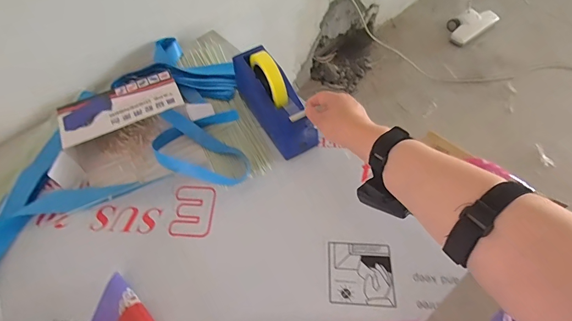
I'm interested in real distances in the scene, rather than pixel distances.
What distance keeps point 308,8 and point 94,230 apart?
855 mm

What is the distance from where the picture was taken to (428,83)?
126.7 centimetres

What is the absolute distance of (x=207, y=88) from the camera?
0.729 metres

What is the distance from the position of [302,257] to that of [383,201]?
230mm

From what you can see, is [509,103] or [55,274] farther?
[509,103]

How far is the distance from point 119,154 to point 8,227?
20.2 centimetres

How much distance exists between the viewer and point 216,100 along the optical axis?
0.719 m

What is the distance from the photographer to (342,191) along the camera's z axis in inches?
25.57

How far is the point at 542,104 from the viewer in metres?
1.199

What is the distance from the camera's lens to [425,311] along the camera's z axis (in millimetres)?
493

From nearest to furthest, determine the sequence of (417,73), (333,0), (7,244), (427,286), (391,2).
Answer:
(427,286)
(7,244)
(333,0)
(417,73)
(391,2)

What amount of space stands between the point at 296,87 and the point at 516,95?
74.9cm

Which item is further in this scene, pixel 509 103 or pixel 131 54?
pixel 509 103

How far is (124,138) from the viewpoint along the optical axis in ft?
2.233

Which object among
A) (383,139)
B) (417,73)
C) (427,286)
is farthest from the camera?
(417,73)

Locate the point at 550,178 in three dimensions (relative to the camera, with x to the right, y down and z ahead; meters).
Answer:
(0.802, 0.056, 1.089)

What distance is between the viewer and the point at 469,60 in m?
1.356

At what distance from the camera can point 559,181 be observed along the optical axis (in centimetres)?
108.2

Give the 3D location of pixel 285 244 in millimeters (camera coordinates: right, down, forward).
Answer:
(0, 145, 620)

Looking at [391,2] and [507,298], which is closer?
[507,298]

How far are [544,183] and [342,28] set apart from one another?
820 mm

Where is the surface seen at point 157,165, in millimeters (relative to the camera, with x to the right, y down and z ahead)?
(-231, 9, 644)

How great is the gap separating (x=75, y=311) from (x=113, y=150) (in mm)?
280
